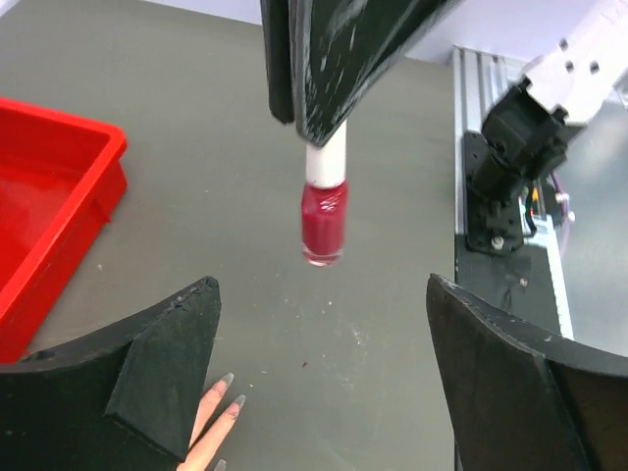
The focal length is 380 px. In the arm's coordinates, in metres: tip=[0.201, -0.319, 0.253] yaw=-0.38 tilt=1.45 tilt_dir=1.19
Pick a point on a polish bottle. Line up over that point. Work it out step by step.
Polish bottle: pixel (324, 221)
Where the gripper would land: (302, 400)
Offset right in the picture ≈ 0.001 m
Offset up in the picture ≈ 0.027 m
Picture right, in the arm's axes = (cos(yaw), sin(yaw)) = (cos(-0.38), sin(-0.38)) = (0.929, -0.371)
Picture up, in the arm's axes = (-sin(yaw), cos(yaw)) = (0.371, 0.929)
Move = offset right * picture right + offset up * picture up = 0.001 * (0.929, -0.371) + 0.027 * (0.371, 0.929) = (0.011, 0.025) m
New position = tip + move = (0.201, -0.319) + (0.011, 0.025) = (0.212, -0.294) m
Distance to move = sqrt(0.011^2 + 0.025^2) = 0.027 m
Lined up already (within 0.02 m)? 0.027 >= 0.02, so no
